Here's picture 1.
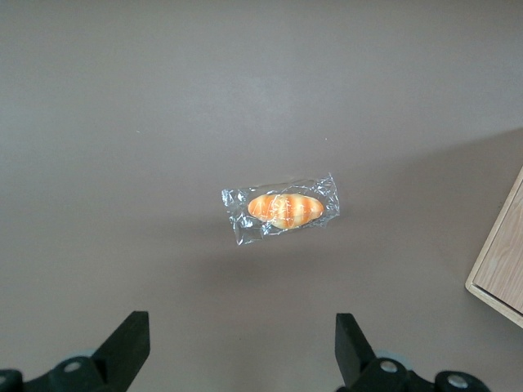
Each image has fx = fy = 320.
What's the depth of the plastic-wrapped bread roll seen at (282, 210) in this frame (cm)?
54.4 cm
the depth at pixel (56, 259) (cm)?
57.8 cm
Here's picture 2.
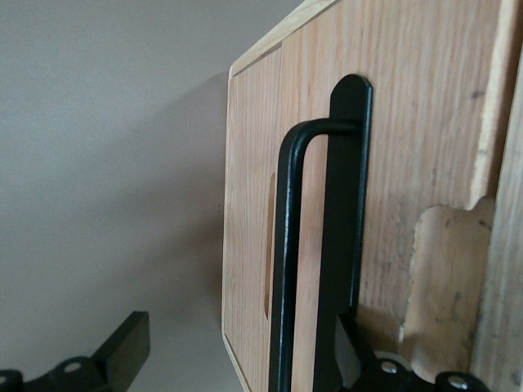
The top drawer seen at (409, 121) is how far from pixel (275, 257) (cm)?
7.7 cm
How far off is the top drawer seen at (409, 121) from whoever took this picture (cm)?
11.4 cm
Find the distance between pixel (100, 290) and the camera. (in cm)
34.8 cm
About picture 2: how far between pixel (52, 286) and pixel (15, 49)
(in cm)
23.2 cm
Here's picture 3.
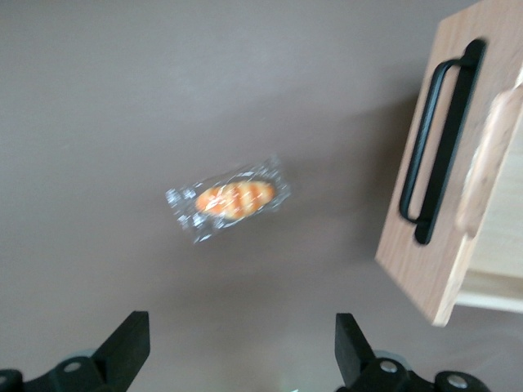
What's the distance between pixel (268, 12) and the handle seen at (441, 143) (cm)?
33.7 cm
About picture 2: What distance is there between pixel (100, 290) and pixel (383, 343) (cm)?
32.1 cm
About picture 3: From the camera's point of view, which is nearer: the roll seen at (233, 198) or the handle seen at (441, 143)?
The handle
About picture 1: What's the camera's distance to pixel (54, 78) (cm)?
52.9 cm
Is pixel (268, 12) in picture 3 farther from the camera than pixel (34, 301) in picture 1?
No
